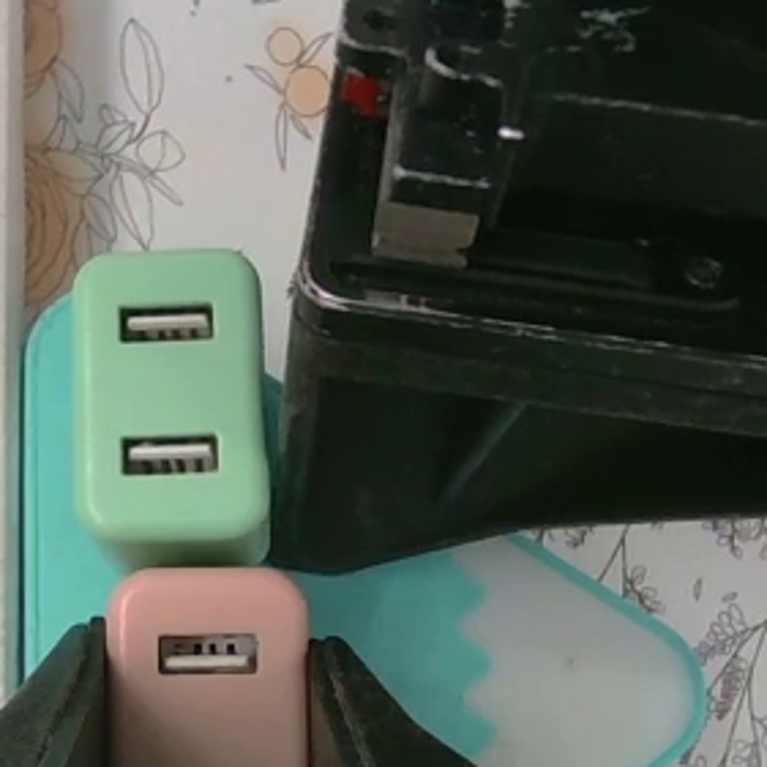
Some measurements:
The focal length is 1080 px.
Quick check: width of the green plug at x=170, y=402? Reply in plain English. For the green plug at x=170, y=402, the width is 2.5 cm.
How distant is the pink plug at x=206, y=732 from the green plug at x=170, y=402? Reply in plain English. In the real scene, the green plug at x=170, y=402 and the pink plug at x=206, y=732 are separated by 4.2 cm, point to point.
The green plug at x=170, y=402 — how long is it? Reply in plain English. Measured end to end, the green plug at x=170, y=402 is approximately 4.1 cm.
